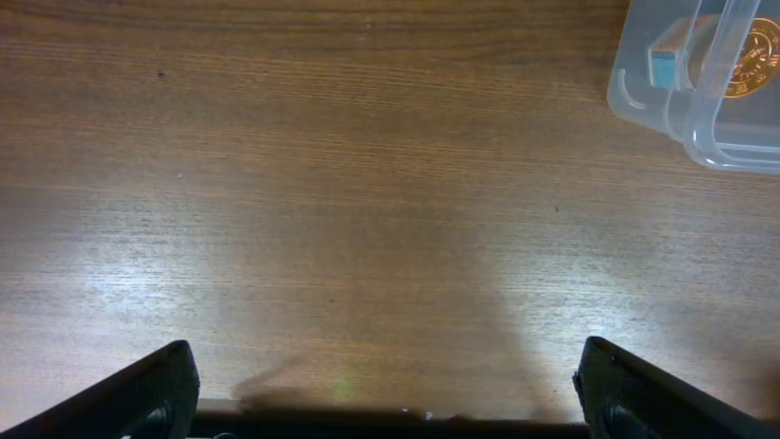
In order to align with the container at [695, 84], should the arm translate left or right?
Right

What distance is the container from the camera at?
16.4 cm

